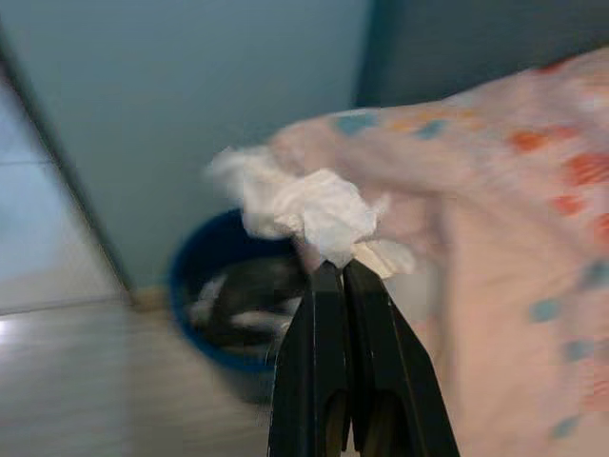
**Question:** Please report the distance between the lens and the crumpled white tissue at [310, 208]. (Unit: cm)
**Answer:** About 11.6 cm.

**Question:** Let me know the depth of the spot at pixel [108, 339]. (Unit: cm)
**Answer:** About 83.2 cm.

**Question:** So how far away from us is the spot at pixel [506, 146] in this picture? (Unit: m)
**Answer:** About 0.298 m.

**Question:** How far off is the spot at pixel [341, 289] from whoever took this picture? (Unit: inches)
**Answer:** About 3.5 in.

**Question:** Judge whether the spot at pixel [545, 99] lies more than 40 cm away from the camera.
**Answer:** No.

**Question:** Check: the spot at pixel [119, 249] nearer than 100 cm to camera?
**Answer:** Yes.

